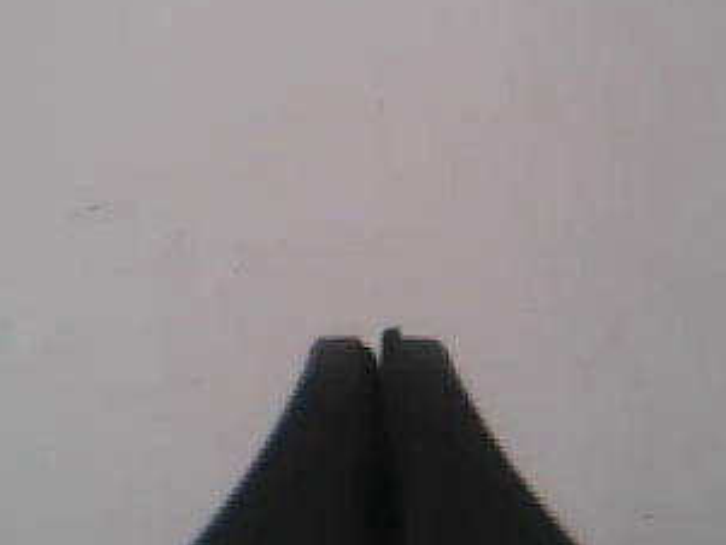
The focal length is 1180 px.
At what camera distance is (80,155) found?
0.336m

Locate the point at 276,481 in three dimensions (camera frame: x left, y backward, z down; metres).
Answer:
(0.006, -0.091, 0.015)

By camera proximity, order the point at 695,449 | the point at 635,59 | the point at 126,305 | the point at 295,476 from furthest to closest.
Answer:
the point at 635,59 → the point at 126,305 → the point at 695,449 → the point at 295,476

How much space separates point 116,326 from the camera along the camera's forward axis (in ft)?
0.962

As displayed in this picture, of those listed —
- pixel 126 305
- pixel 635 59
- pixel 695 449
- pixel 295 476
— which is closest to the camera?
pixel 295 476

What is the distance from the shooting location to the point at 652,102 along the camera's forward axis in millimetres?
330

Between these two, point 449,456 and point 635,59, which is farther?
point 635,59

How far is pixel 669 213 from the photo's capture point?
30.1 centimetres

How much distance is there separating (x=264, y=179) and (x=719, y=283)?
0.396 ft

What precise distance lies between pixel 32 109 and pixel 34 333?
0.088 meters

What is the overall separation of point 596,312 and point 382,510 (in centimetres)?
19.6

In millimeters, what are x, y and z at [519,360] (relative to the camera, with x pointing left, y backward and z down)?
(-36, -276, 20)

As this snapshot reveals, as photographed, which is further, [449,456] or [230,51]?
[230,51]

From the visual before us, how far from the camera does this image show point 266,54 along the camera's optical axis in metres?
0.360

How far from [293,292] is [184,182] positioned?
2.09 inches

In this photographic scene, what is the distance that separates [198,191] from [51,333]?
5.6cm

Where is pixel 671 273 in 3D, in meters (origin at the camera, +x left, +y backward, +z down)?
(-0.074, -0.288, 0.000)

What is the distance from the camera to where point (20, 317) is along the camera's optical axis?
0.299 metres

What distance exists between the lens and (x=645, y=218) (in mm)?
301

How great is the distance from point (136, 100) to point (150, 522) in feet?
0.462

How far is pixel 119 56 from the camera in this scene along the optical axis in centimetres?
36.5

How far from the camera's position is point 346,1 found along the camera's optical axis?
0.375m

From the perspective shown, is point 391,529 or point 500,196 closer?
point 391,529
